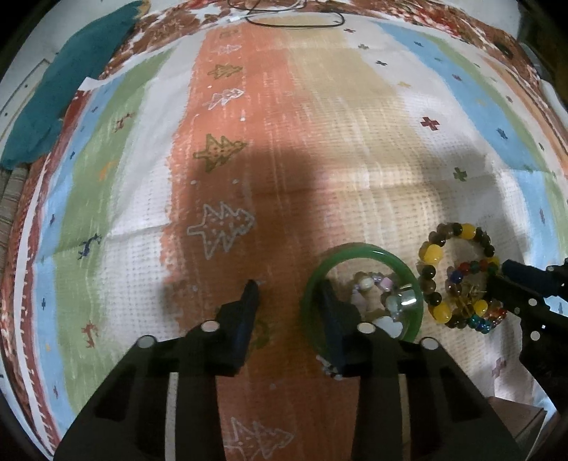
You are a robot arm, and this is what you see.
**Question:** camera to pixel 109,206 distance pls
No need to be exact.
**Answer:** It's 15 cm away.

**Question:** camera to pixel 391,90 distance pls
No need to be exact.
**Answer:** It's 17 cm away.

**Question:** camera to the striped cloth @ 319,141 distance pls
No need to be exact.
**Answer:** It's 15 cm away.

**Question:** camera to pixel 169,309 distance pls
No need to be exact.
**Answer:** It's 12 cm away.

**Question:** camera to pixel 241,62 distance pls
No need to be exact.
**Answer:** It's 20 cm away.

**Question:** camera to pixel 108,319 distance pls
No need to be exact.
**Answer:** It's 12 cm away.

